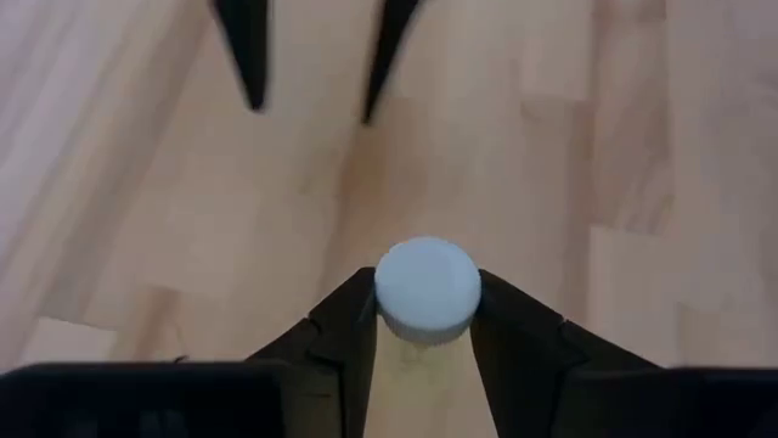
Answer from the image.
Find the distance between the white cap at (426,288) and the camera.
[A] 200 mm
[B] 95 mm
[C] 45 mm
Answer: [B]
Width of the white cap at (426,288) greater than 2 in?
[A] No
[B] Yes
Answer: [A]
